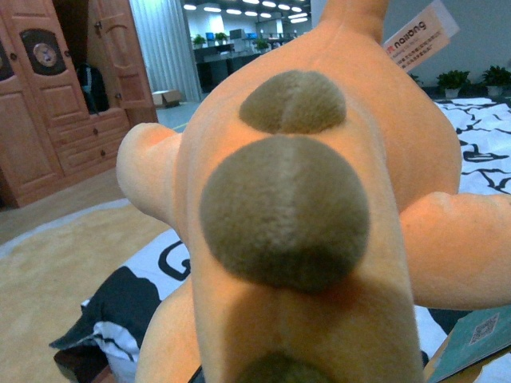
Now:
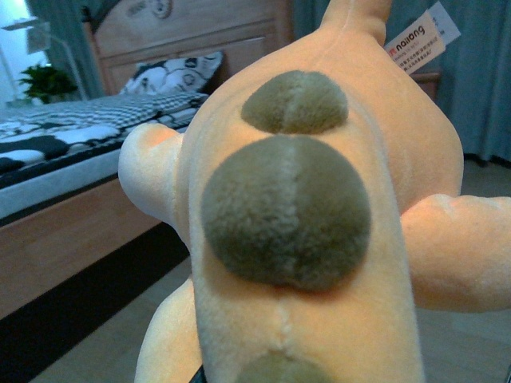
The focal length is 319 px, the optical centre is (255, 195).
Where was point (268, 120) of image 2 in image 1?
moved
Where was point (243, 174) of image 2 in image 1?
moved
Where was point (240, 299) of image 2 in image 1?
moved
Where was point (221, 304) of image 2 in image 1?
moved
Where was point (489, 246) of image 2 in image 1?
moved
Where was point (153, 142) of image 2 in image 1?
moved
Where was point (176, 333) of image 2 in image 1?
moved
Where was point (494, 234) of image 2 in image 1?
moved
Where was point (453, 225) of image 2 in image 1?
moved
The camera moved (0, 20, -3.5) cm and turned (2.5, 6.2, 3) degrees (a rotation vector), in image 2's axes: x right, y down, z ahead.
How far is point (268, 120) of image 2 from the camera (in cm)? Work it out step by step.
Same point in image 1: it moved, so can't triangulate
Depth by eye ≈ 6.2 cm
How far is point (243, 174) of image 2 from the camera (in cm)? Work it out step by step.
Same point in image 1: it moved, so can't triangulate
Depth by eye ≈ 5.4 cm
